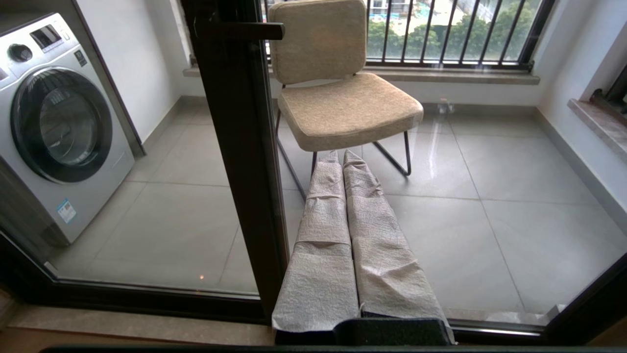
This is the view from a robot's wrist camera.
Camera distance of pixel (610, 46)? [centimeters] 151.5 cm
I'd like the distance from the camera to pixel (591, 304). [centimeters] 84.9 cm
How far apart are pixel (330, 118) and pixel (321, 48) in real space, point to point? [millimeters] 454 mm
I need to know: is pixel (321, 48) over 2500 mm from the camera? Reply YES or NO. NO
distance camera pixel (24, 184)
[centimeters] 116.9 cm
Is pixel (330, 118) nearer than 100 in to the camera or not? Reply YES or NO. YES
